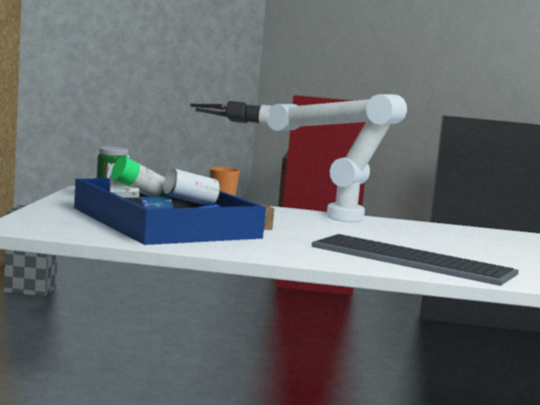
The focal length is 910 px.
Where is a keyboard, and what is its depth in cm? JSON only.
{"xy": [418, 259], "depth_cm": 194.2}
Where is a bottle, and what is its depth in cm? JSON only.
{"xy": [137, 177], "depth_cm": 214.6}
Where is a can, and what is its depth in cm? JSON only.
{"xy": [191, 187], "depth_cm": 213.7}
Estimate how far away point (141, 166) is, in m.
2.162
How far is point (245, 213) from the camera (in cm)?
205.0
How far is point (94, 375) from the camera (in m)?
3.076
